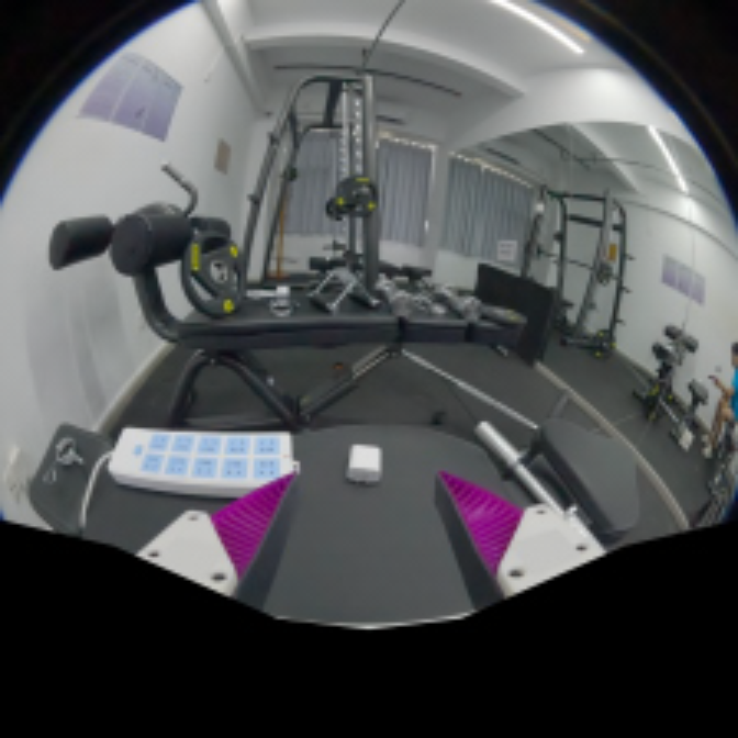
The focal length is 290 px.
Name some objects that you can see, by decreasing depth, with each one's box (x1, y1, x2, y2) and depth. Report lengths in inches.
1. grey curtain: [441, 158, 537, 267]; 162.2 in
2. grey curtain: [379, 142, 432, 247]; 143.7 in
3. grey curtain: [283, 132, 343, 237]; 135.7 in
4. black weight bench: [49, 211, 521, 432]; 27.5 in
5. black weight plate: [181, 231, 241, 320]; 26.1 in
6. small white box: [346, 445, 382, 484]; 14.8 in
7. white power strip: [109, 428, 297, 497]; 12.1 in

